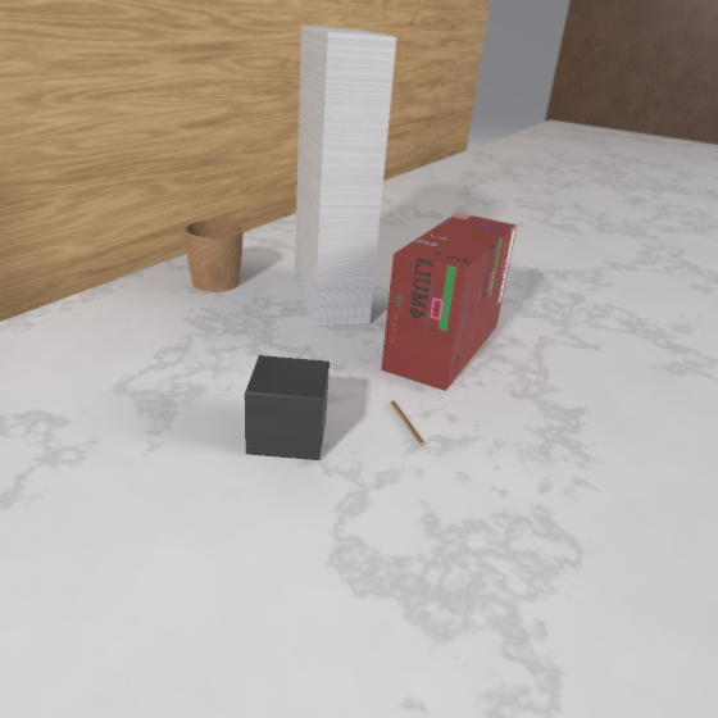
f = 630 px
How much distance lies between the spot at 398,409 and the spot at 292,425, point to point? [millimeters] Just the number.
80

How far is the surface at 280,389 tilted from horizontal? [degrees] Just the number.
2

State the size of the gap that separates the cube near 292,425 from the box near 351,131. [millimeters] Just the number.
120

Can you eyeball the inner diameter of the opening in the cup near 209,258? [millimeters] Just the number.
44

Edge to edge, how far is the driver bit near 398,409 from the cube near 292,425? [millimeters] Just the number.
43

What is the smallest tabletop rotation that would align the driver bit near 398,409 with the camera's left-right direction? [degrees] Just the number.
70

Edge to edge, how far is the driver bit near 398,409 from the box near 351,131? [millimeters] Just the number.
110

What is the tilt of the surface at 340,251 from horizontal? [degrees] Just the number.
90

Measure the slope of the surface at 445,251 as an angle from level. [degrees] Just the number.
0

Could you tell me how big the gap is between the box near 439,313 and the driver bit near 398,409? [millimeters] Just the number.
32

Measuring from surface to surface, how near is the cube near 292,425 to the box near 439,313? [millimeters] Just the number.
70

